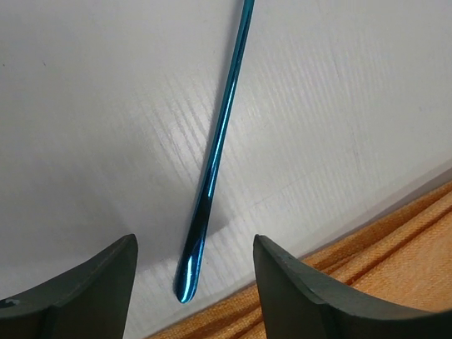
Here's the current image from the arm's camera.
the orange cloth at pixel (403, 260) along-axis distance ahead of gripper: 1.1cm
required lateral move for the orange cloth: Right
